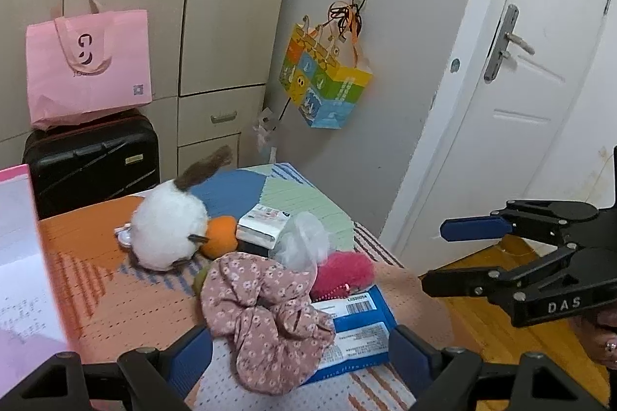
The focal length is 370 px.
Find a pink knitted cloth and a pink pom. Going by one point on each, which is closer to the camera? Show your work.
Pink knitted cloth: at (253, 300), depth ≈ 27.8 cm
Pink pom: at (348, 271), depth ≈ 33.7 cm
Comparison: 27.8 < 33.7
Closer: pink knitted cloth
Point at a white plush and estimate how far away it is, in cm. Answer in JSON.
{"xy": [171, 214], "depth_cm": 31.0}
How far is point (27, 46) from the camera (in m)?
0.569
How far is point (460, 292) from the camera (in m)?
0.201
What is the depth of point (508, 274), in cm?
18.0
